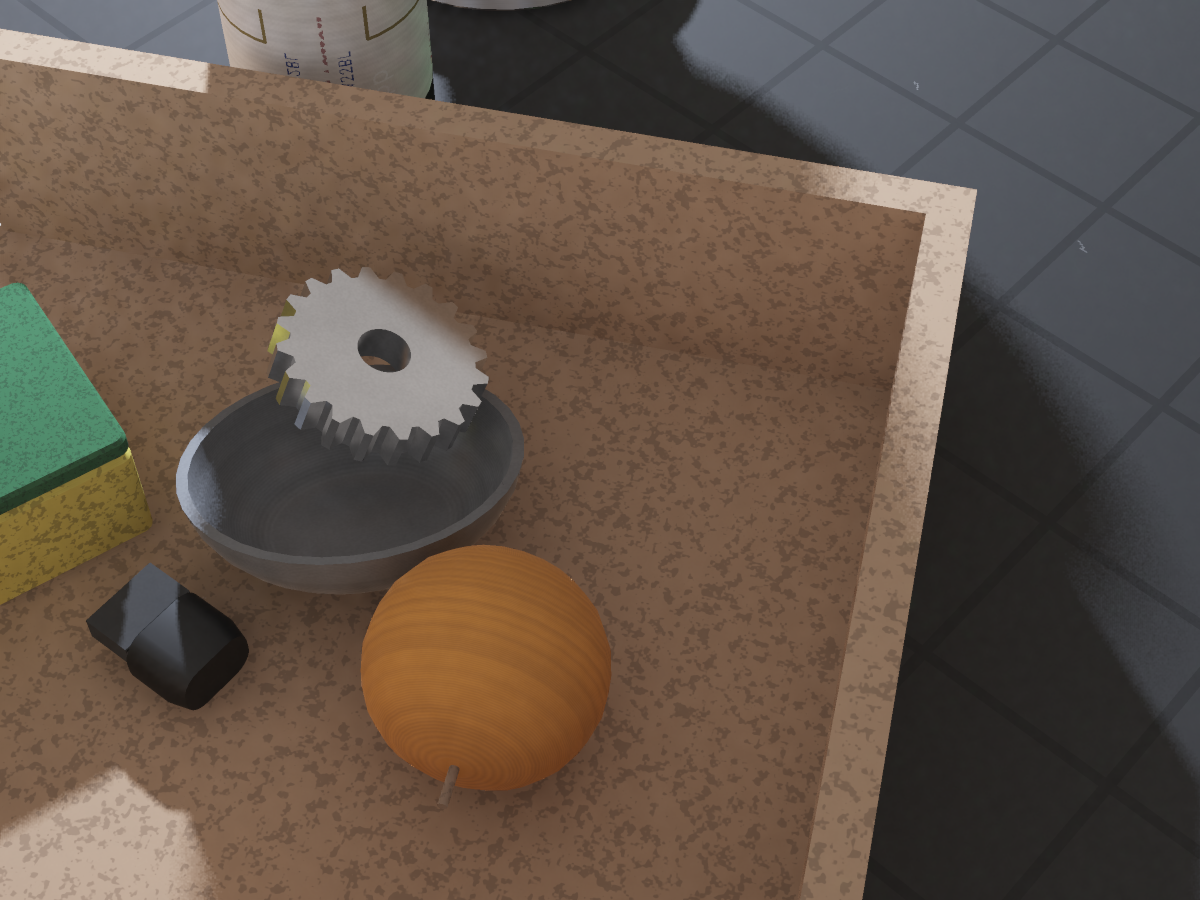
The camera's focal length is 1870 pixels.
### Estimate depth: the plug at (170, 638). [m] Digits only.
0.470

### Can you tell if the bowl at (340, 496) is more than 1 m away from the camera? (Y/N)
N

### I'm wondering how far the plug at (170, 638) is from the bowl at (340, 496). [m] Digits only.
0.066

### How far back from the lens is the gear at (364, 394), in m? Digits only.
0.483

